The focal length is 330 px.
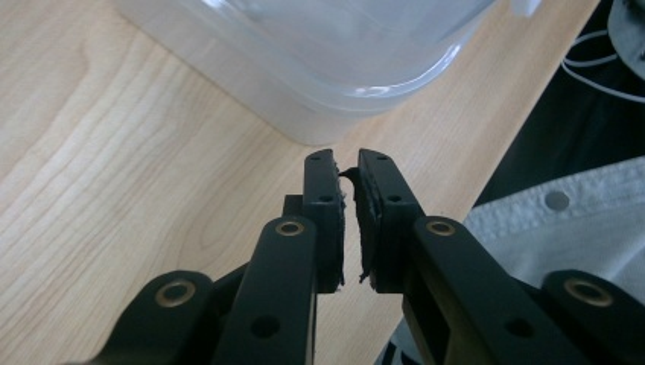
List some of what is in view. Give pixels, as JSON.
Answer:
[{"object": "box wall", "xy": [320, 61]}]

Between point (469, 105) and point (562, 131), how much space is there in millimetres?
97

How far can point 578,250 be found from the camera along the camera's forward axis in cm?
23.6

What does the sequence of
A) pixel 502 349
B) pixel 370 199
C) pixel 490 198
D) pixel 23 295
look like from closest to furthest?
pixel 502 349 < pixel 370 199 < pixel 23 295 < pixel 490 198

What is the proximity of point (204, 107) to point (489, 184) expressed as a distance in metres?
0.228

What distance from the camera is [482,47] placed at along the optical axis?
0.234 m

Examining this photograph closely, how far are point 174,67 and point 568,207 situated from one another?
28.8 cm

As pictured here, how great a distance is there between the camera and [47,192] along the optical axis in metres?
0.186

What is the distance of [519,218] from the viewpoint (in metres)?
0.260

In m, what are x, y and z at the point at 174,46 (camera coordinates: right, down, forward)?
(-0.089, -0.082, 0.196)

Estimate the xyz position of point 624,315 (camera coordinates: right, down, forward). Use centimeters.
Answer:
(4.9, 2.2, 5.3)

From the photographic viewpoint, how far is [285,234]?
0.246 ft

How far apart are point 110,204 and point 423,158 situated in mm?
196

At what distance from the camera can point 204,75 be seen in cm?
20.3

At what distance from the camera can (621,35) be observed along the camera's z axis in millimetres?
281

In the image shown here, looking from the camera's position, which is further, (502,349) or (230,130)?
(230,130)

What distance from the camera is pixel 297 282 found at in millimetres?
61

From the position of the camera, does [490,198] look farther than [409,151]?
Yes
